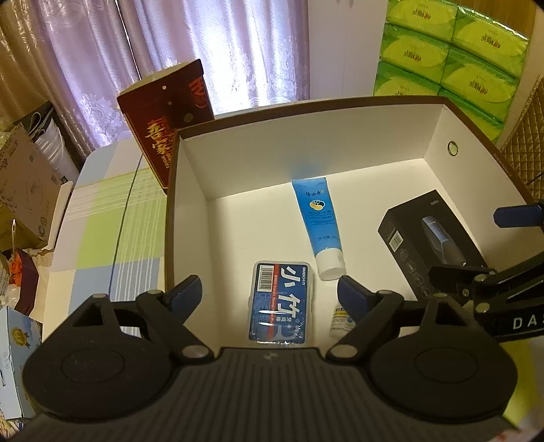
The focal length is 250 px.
**Which side should I shove the black product box at pixel [428, 238] from, right or left, so it slides out of the frame across the closer side edge?**
left

**Which vertical line of a 3x3 composition grid lies closer to the black product box at pixel [428, 238]: left or right?**
right

